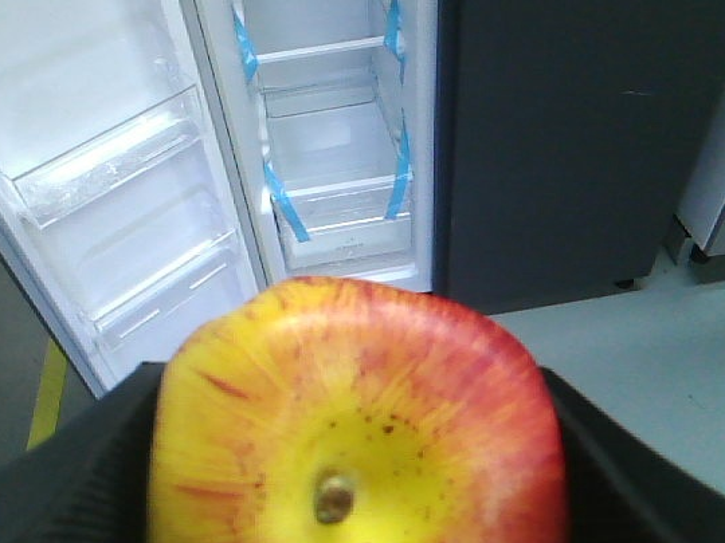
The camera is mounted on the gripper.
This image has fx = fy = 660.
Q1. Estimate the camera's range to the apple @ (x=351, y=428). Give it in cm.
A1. 9.5

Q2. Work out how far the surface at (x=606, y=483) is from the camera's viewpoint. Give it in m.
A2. 0.084

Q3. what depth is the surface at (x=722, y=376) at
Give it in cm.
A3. 137.7

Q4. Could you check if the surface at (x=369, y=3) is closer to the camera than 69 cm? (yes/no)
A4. no

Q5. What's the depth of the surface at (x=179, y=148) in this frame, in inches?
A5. 37.2

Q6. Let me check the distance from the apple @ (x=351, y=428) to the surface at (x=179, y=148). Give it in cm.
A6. 91.2

